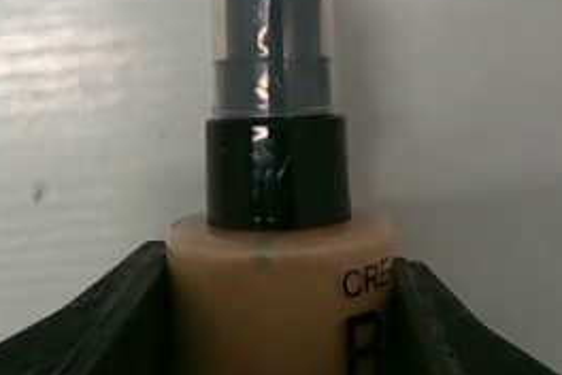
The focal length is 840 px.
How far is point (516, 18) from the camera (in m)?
0.15
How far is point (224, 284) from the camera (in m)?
0.12
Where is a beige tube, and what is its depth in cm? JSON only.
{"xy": [282, 278], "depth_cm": 11.9}
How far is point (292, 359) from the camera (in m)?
0.12
